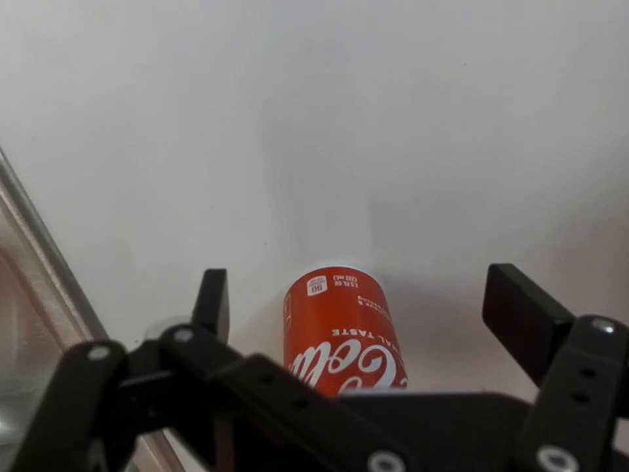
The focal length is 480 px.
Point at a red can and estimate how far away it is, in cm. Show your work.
Location: (337, 321)
Endpoints: (283, 337), (393, 324)
Apparent size = √((393 − 283)² + (337 − 324)²) = 111 px
Actual size ≈ 5.5 cm
Distance = focal length × actual size ÷ apparent size = 480 × 5.5 ÷ 111 = 23.8 cm
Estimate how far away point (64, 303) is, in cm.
28.1
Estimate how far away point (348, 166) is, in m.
0.228
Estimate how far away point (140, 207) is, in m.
0.244
